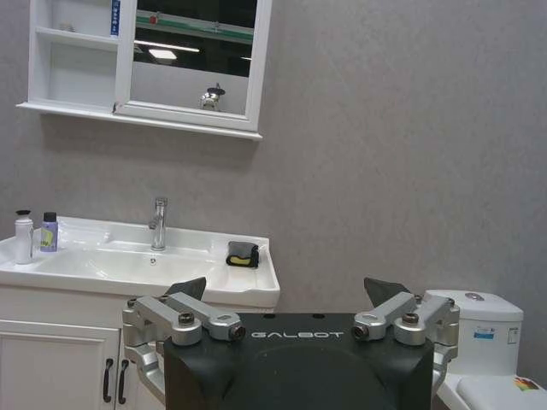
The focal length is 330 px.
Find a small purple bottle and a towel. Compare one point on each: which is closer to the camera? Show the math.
Small purple bottle: at (49, 232), depth ~ 102.0 cm
Towel: at (242, 253), depth ~ 113.8 cm
Compare the depths: 102.0 < 113.8
Closer: small purple bottle
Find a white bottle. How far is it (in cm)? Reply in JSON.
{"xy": [25, 236], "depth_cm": 89.6}
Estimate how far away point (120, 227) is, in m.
1.22
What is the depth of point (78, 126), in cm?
118.7
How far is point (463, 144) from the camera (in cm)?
130.7
